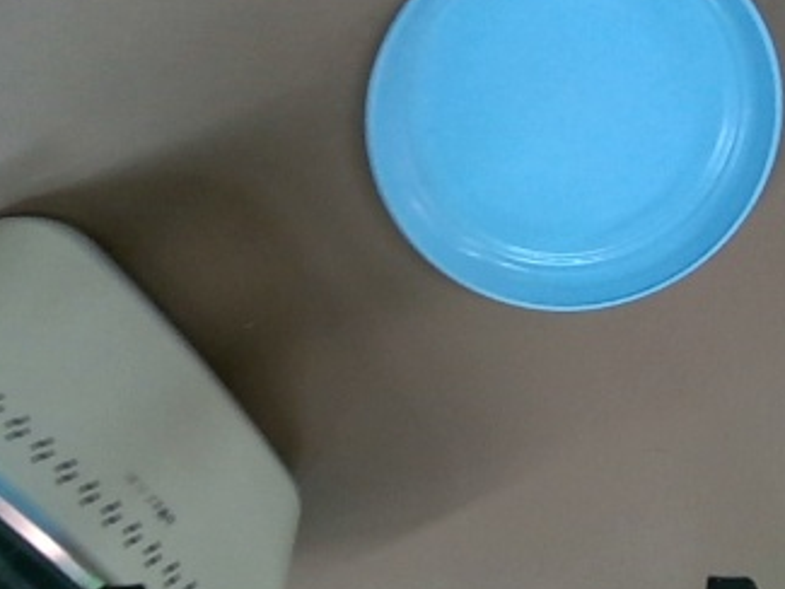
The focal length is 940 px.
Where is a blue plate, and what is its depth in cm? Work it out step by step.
Location: (573, 90)
Endpoints: (368, 113), (781, 113)
Apparent size = 781 - 368 = 413 px
True size ≈ 20.1 cm
Depth = focal length · true size / apparent size = 940 · 20.1 / 413 = 45.7 cm
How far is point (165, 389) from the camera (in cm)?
46.4
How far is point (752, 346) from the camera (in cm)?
53.8
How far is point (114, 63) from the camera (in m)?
0.453
